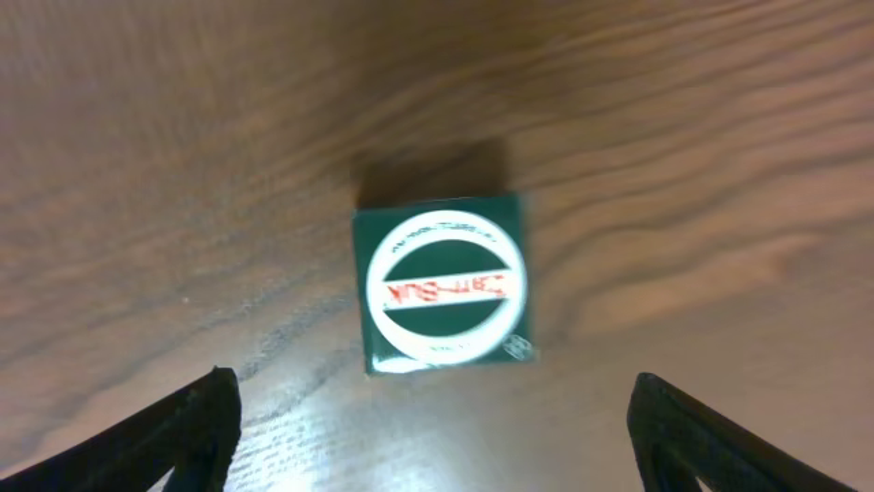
grip width for the dark green square tin: 60 mm
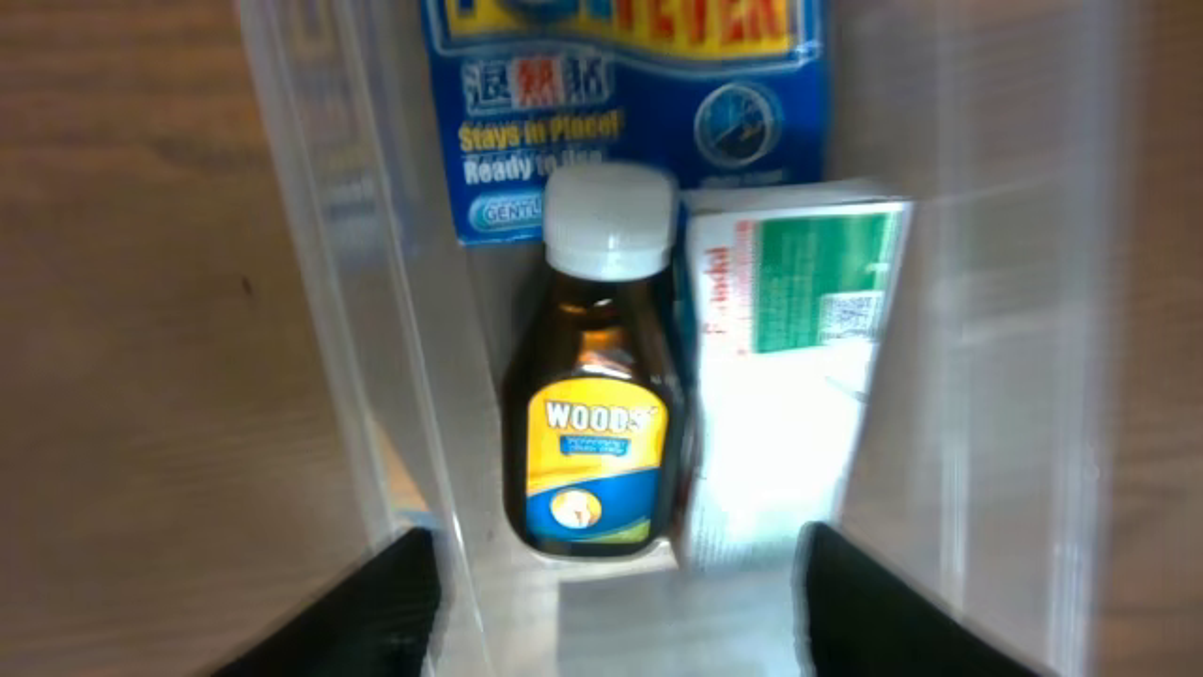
grip width for the dark bottle: 40 mm
